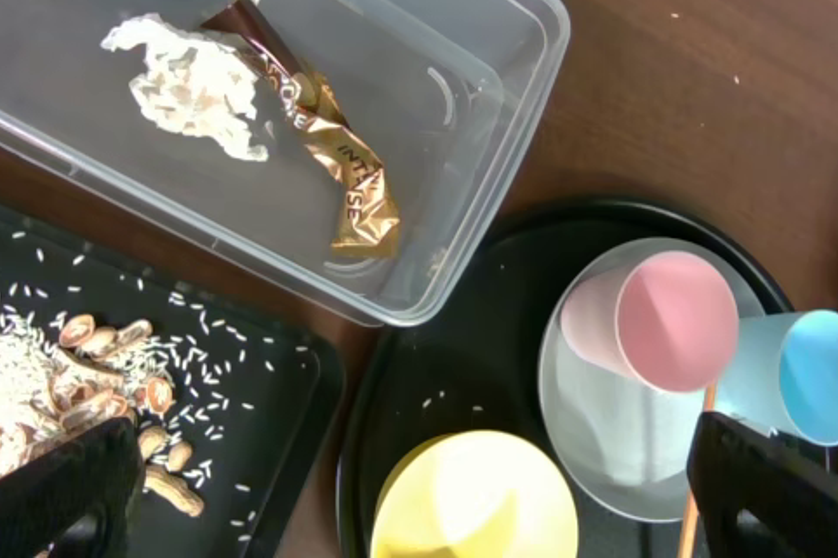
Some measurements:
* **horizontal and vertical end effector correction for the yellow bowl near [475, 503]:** 3.5 cm right; 22.5 cm down
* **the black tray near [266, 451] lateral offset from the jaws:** 8.8 cm left
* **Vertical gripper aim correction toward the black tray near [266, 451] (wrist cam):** down
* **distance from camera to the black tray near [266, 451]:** 32.6 cm
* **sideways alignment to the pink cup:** 13.2 cm right
